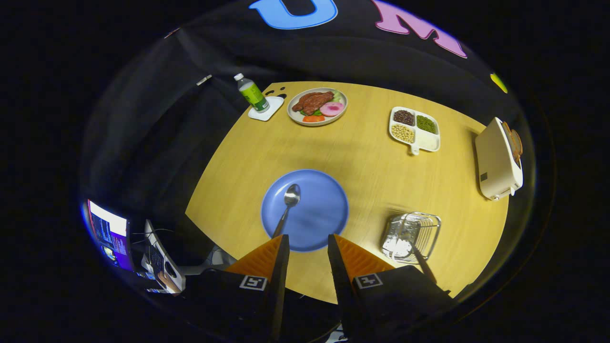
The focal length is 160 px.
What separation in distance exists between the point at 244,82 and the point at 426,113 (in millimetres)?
625

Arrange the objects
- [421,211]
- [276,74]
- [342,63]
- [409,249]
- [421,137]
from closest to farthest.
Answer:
[409,249]
[421,211]
[421,137]
[342,63]
[276,74]

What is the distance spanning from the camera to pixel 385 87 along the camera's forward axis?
472mm

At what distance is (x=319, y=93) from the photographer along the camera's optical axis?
1.571ft

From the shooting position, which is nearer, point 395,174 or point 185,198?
point 395,174

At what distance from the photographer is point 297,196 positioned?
365 mm

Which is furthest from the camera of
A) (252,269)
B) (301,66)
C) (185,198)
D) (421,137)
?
(185,198)

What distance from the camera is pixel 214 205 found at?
43.6 centimetres

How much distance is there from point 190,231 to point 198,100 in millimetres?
984

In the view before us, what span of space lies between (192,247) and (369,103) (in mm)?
1445

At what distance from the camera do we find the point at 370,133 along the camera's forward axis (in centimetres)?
39.3

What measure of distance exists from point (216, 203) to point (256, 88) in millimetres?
472

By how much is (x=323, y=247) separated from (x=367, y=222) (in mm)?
110

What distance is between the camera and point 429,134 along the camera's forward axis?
0.324 metres

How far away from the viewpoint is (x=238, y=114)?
913 mm

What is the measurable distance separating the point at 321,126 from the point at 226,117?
75.2 centimetres

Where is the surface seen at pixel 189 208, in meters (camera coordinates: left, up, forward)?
(0.468, -0.139, 0.468)

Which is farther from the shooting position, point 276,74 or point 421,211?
point 276,74

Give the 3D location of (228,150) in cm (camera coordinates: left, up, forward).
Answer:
(29.9, 11.7, 51.8)

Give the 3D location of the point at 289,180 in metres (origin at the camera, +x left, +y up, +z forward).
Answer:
(0.048, -0.007, 0.381)

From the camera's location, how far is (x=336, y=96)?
468 millimetres

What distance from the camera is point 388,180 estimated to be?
0.329 metres

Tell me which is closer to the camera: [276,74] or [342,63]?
[342,63]
